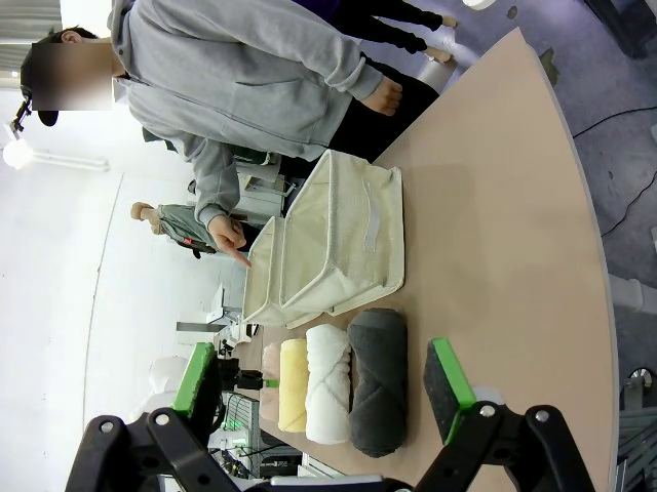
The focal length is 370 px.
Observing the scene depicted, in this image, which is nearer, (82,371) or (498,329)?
(498,329)

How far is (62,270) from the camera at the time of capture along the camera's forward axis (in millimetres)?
4554

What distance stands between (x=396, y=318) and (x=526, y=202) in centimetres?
24.4

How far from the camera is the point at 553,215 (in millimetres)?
330

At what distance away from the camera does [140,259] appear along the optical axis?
211.37 inches

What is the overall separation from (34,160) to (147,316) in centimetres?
359.5

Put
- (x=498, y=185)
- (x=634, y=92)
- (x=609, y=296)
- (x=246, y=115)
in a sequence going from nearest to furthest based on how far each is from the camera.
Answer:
(x=609, y=296) < (x=498, y=185) < (x=246, y=115) < (x=634, y=92)

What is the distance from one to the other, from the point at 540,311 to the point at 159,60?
76.3 cm

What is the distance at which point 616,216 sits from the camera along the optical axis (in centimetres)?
96.5

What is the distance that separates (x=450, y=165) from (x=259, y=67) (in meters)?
0.42

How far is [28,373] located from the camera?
358.9cm

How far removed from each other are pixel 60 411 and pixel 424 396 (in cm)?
513.8

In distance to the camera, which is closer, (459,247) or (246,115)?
(459,247)

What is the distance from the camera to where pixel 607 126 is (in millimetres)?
1005

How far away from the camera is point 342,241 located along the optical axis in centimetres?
53.4

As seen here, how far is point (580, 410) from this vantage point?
259 millimetres

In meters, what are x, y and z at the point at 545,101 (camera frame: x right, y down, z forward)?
(0.244, -0.172, 0.350)

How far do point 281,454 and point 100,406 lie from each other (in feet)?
11.77

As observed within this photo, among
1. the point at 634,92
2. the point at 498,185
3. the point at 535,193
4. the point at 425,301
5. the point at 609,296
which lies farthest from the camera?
the point at 634,92

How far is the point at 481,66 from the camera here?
0.46m

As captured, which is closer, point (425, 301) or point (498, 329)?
point (498, 329)

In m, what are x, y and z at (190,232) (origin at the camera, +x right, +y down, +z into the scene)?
(-1.009, -0.153, 2.574)

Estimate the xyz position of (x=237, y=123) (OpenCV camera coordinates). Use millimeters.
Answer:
(-195, -275, 742)
